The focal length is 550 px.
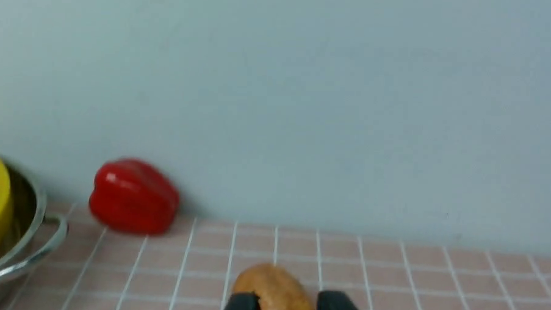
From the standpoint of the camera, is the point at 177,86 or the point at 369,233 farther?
the point at 369,233

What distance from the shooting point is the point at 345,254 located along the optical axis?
2.003ft

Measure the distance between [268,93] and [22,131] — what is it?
286mm

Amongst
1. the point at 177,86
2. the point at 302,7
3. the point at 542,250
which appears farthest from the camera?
the point at 542,250

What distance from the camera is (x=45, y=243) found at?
475 millimetres

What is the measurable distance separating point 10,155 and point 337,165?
14.94 inches

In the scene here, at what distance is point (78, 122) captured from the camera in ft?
2.043

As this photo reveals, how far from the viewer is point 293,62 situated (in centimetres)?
57.5

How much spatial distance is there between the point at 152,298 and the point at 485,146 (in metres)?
0.381

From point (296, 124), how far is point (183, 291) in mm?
213

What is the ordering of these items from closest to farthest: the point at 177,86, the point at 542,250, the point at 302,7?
the point at 302,7 < the point at 177,86 < the point at 542,250

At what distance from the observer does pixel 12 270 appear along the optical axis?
0.434 metres

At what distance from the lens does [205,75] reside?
58.8 centimetres

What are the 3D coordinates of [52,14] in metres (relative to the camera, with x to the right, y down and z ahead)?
(-0.225, -0.142, 0.570)

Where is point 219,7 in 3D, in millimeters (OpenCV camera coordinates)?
(-55, -145, 555)

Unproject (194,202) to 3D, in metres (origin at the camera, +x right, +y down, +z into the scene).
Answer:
(-0.097, 0.057, 0.657)

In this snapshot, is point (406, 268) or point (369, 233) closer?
point (406, 268)

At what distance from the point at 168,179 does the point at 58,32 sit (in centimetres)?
19.5

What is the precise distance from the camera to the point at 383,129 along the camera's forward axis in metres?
0.600

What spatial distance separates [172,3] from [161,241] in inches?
9.93

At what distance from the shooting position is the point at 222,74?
586 millimetres

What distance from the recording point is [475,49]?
21.86 inches
